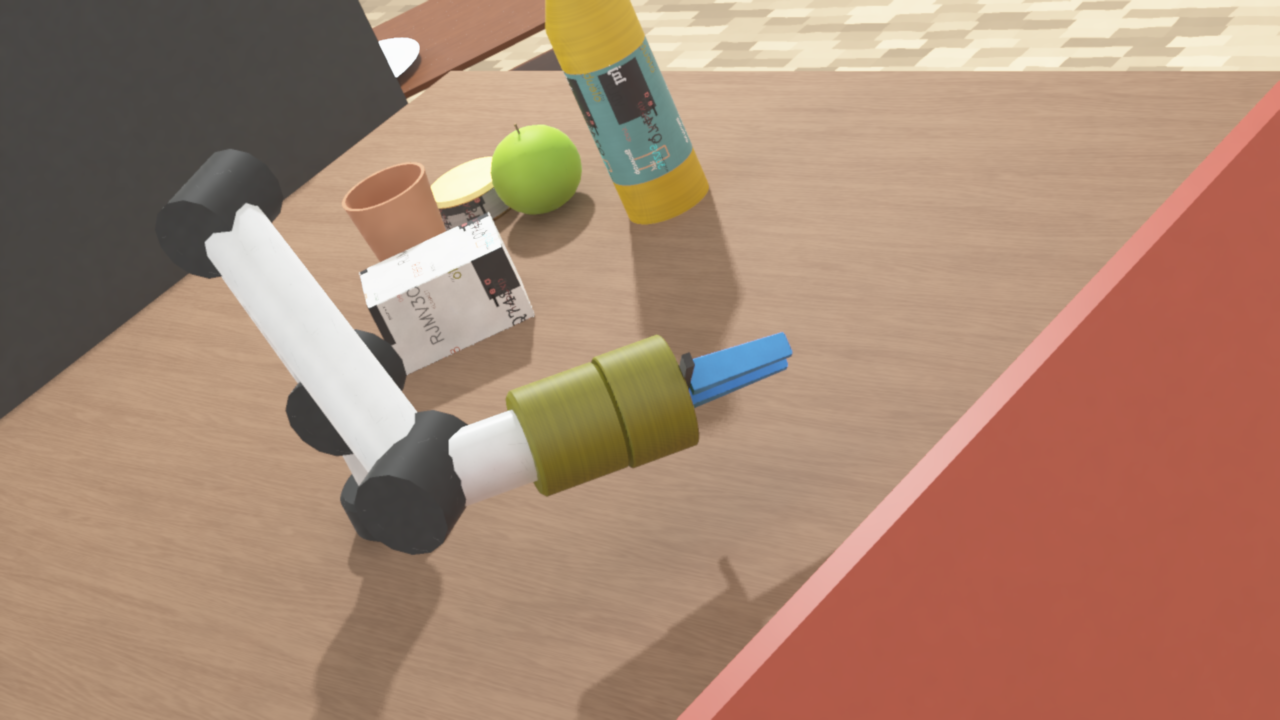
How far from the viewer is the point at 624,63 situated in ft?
6.651

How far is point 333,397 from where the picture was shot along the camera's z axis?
160.2 cm

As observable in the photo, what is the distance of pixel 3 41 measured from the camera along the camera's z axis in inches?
94.31

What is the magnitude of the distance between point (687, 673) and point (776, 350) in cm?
22.7

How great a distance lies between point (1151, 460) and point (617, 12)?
0.713 meters

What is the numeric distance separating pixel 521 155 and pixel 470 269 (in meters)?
0.192

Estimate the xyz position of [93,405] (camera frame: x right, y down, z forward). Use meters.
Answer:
(-0.503, 0.042, 2.237)

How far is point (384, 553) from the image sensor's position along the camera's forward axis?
5.885 feet

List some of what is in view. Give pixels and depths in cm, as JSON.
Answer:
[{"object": "can", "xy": [468, 194], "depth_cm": 222.0}, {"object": "cup", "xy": [394, 209], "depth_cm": 208.9}]

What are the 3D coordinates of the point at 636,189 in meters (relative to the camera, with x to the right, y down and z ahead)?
(-0.003, -0.146, 2.083)

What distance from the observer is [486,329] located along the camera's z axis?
6.660 feet

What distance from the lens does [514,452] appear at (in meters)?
1.564

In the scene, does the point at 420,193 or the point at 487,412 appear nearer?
the point at 487,412

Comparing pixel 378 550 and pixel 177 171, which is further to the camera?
pixel 177 171

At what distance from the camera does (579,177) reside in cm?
218.9

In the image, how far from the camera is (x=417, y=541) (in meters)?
1.560

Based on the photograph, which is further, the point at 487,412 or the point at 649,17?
the point at 649,17

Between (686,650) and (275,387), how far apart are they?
69.1 centimetres
